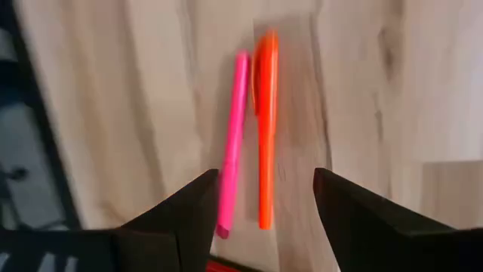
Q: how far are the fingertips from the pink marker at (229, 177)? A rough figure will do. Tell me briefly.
3 inches.
